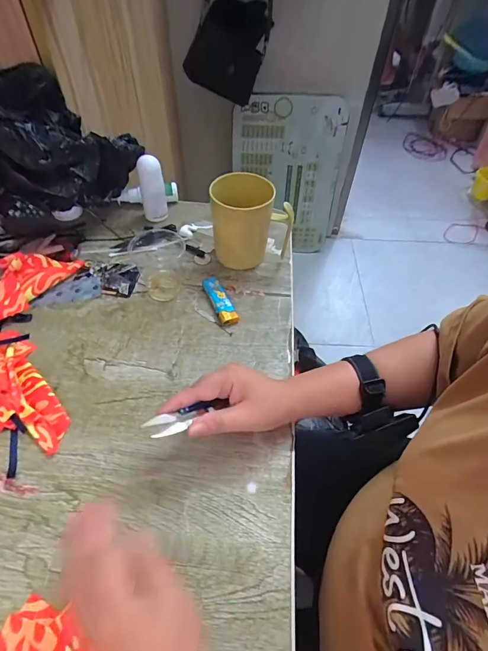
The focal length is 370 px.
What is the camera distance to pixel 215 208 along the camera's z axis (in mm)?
465

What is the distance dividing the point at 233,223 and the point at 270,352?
169 mm

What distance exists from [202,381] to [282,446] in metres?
0.11

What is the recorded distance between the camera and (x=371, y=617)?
0.26 metres

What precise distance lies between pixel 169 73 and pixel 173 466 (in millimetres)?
1109

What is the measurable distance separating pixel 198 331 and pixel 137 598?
0.914ft

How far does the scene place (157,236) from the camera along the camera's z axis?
56.3cm

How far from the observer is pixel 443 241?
1.72 metres

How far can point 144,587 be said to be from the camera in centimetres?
24.8

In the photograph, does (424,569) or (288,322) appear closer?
(424,569)

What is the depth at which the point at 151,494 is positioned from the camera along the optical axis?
0.34 m

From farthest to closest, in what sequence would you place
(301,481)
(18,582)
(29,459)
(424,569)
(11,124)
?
(301,481), (11,124), (29,459), (18,582), (424,569)

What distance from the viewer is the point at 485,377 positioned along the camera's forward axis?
0.26 meters

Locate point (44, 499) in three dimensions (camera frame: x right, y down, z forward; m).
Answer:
(-0.184, 0.160, 0.338)

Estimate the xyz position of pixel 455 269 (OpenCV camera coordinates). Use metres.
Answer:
(0.951, -0.252, 1.651)

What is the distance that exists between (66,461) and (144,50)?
0.81 metres

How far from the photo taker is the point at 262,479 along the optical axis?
0.36 metres

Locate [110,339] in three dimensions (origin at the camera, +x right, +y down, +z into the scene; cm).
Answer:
(-16.3, 1.7, 44.8)

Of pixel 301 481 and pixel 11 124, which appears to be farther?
pixel 301 481

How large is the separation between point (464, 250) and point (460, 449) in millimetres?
1780

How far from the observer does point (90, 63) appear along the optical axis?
1.910 feet

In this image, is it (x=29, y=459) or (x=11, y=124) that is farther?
(x=11, y=124)

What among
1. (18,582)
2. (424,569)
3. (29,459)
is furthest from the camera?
(29,459)
